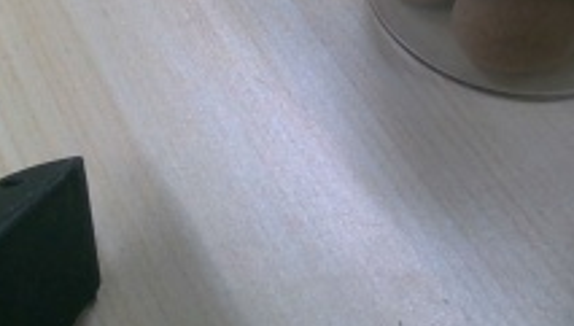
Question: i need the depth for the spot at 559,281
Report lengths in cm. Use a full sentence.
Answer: The camera sees the spot at 559,281 at a depth of 11 cm.

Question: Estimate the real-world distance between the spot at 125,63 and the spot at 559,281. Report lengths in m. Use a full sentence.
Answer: Measured in 3D, the distance from the spot at 125,63 to the spot at 559,281 is 0.10 m.

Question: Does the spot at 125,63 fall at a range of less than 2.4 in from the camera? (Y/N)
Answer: N

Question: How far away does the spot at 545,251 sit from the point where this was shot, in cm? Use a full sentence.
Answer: Seen from the camera, the spot at 545,251 lies at a depth of 11 cm.

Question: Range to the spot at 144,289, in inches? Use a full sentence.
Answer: The camera sees the spot at 144,289 at a depth of 4 in.

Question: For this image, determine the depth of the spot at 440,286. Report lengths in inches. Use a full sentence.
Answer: From where the picture was taken, the spot at 440,286 is about 4 in away.

